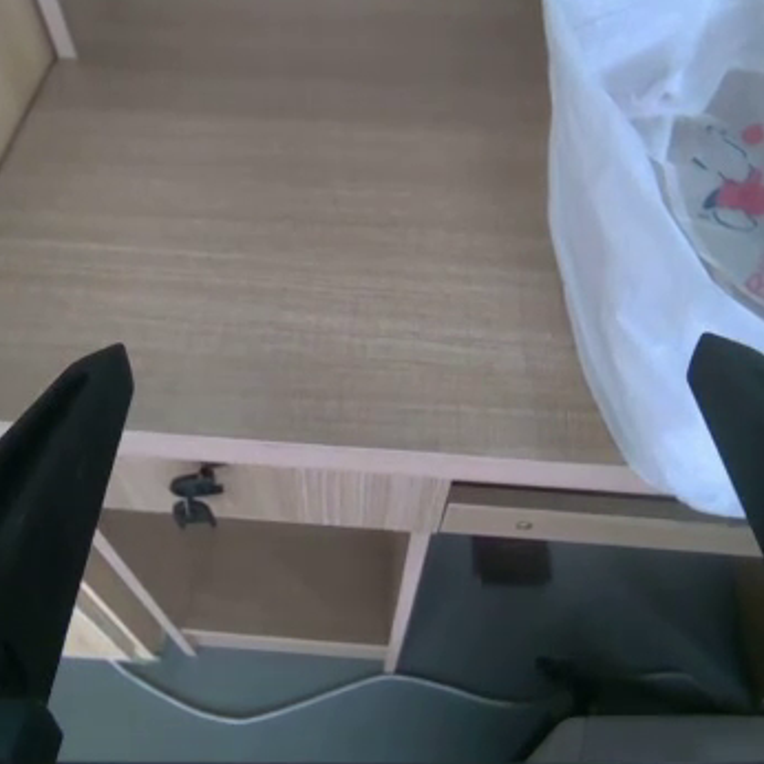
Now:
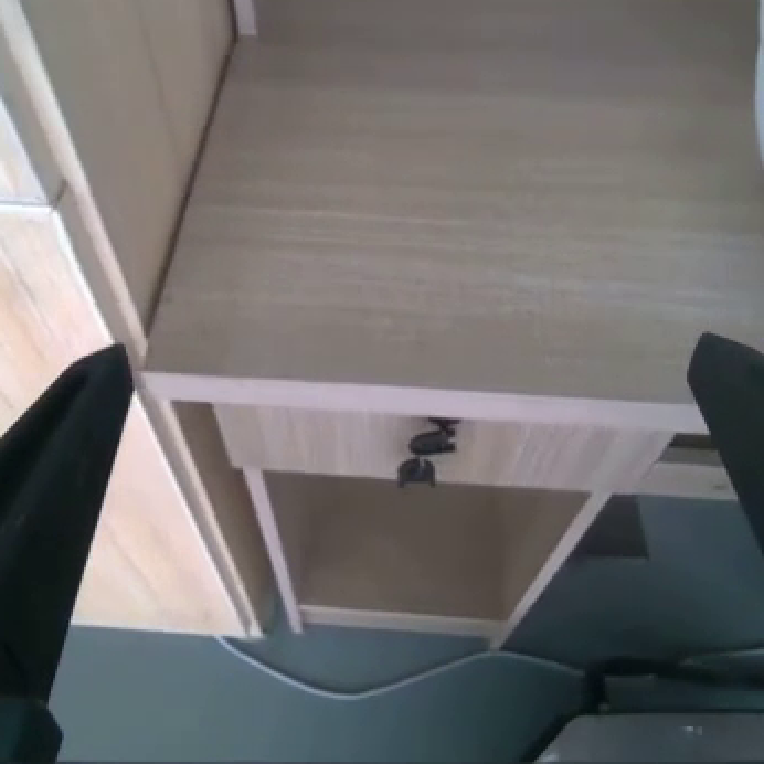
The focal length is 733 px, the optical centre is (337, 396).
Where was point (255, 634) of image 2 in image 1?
[145, 658]
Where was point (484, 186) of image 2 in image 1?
[274, 218]
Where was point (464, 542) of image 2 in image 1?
[355, 565]
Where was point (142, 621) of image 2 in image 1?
hidden
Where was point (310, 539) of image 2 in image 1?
[198, 561]
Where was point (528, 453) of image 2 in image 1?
[315, 493]
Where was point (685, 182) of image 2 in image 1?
[483, 215]
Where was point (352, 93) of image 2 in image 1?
[161, 120]
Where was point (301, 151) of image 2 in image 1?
[95, 180]
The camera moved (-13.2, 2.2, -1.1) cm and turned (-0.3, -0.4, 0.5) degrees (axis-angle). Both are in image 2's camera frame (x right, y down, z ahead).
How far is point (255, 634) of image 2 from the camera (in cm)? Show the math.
In image 1: (145, 658)
Lens distortion: small
With the camera's turn undone = (145, 658) rotated by (0.3, 0.4, -0.5) degrees = (153, 655)
Parallax in x = 153 − 255 = -102 px
Pixels from centre = 153 − 337 = -184 px
Depth = (focal length × move right − pixels from centre × move ahead) ÷ parallax = (733 × (-13.2) − (-184) × (-1.1)) ÷ (-102) = (-9675.6 − 202.4) ÷ (-102) = -9878 ÷ (-102) = 96.8 cm
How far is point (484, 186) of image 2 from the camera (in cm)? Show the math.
In image 1: (274, 218)
Lens distortion: small
With the camera's turn undone = (274, 218) rotated by (0.3, 0.4, -0.5) degrees = (278, 215)
Parallax in x = 278 − 484 = -206 px
Pixels from centre = 278 − 337 = -59 px
Depth = (focal length × move right − pixels from centre × move ahead) ÷ parallax = (733 × (-13.2) − (-59) × (-1.1)) ÷ (-206) = (-9675.6 − 64.9) ÷ (-206) = -9740.5 ÷ (-206) = 47.3 cm
